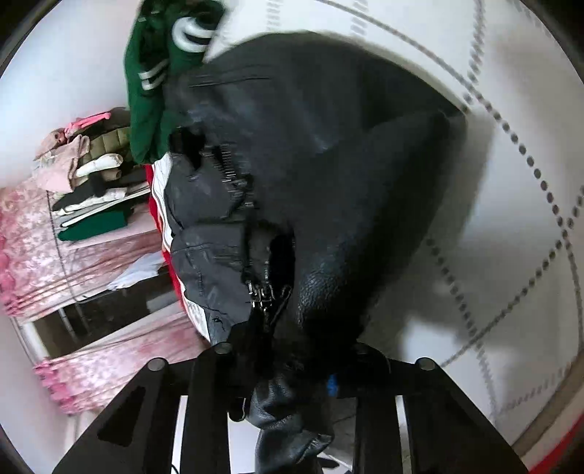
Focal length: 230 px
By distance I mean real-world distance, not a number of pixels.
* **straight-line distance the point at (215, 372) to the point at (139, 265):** 195 cm
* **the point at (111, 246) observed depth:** 135 cm
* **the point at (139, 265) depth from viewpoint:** 159 cm
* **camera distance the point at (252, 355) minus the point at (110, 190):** -100 cm
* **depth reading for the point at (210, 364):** 7 cm
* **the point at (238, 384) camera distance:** 7 cm
